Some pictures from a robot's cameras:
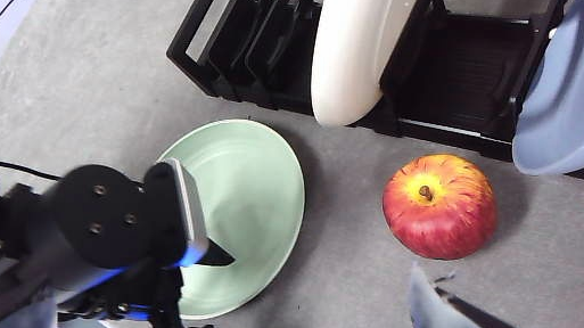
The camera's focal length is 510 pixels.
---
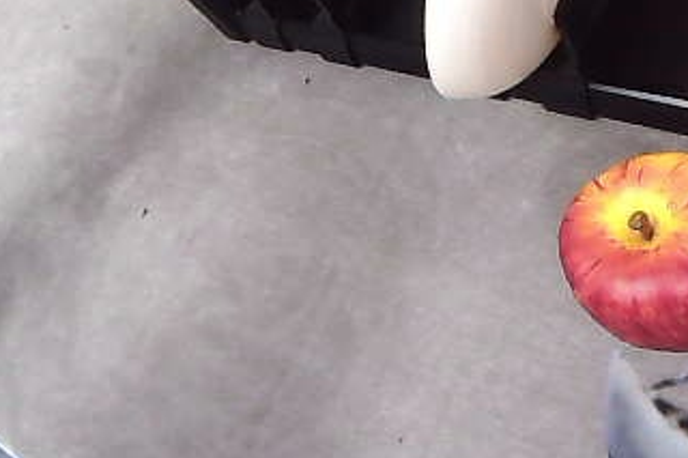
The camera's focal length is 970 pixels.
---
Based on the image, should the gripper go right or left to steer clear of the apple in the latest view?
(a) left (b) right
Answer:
a
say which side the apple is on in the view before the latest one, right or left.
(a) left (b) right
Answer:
b
